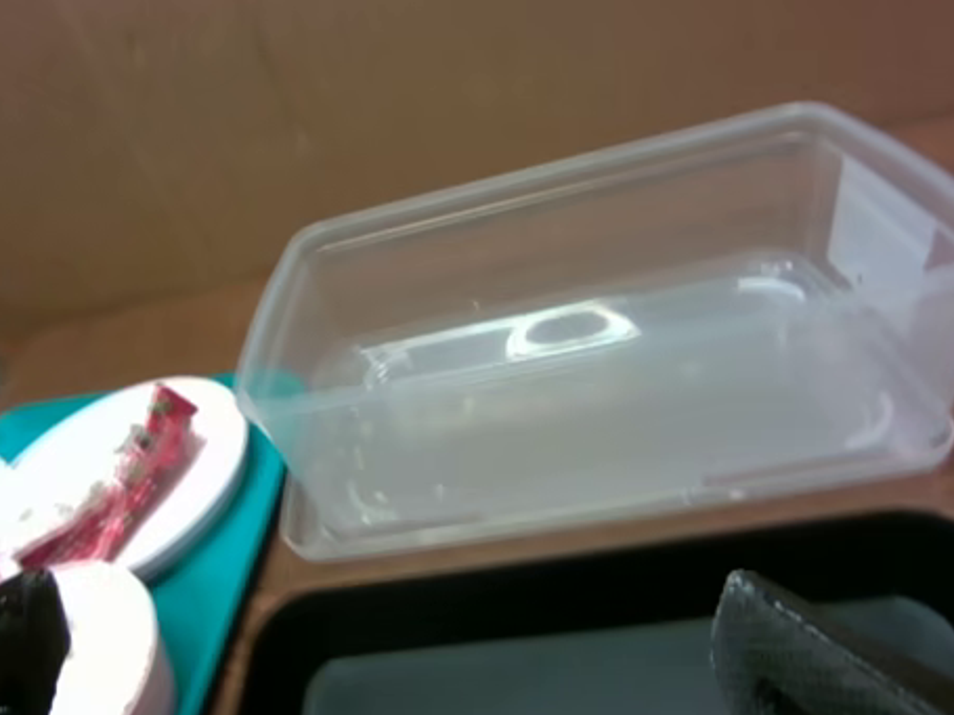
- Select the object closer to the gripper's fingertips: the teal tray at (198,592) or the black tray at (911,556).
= black tray
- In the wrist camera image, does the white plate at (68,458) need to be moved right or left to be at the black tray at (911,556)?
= right
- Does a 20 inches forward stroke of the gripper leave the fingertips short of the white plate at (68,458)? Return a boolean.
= False
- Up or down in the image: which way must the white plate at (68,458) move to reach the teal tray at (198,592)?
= down
